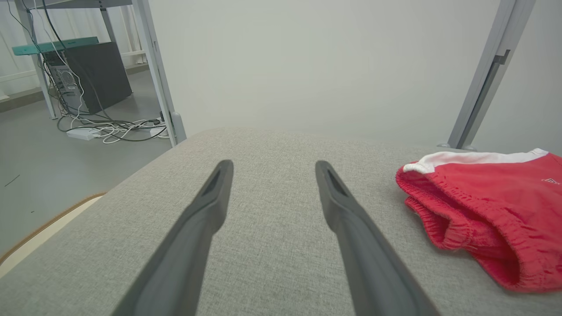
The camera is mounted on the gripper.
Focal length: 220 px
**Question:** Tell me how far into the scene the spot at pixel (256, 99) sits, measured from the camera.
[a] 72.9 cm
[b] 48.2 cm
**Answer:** a

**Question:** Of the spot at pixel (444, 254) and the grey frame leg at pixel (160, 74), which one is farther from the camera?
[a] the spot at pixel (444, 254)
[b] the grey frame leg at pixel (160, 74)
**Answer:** b

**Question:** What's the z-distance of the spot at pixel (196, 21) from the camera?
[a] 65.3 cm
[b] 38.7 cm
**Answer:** a

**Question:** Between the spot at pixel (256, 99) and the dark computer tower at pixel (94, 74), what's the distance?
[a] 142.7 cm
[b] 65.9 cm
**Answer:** a

